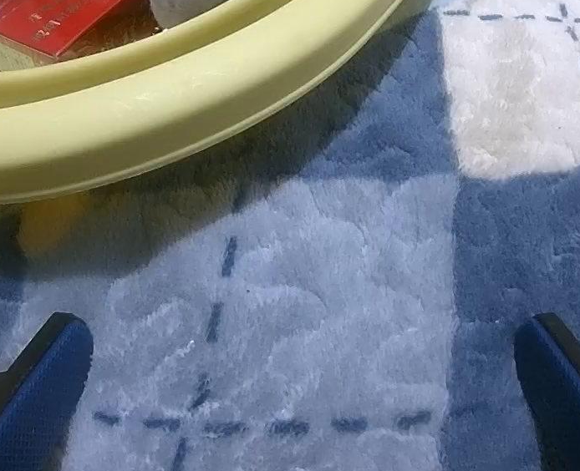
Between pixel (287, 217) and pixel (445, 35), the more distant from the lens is pixel (445, 35).
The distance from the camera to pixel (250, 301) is 12.7 cm.
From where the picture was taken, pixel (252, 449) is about 10.9 cm away.
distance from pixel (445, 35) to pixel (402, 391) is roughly 12.1 cm
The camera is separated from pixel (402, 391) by 11.6 cm.
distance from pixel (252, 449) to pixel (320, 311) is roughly 3.7 cm
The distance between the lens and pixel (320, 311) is 12.5 cm.
